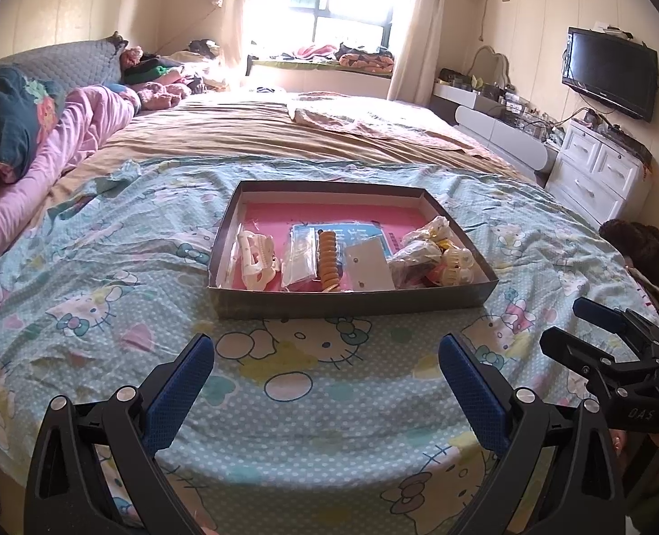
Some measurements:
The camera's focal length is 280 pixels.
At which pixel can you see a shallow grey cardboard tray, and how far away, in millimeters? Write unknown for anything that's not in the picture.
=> (352, 300), 244 millimetres
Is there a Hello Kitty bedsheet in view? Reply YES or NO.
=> YES
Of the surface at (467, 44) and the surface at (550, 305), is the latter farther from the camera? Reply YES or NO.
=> NO
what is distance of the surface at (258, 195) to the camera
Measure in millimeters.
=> 399
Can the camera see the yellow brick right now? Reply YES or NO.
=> NO
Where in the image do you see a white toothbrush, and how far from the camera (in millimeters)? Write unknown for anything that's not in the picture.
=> unknown
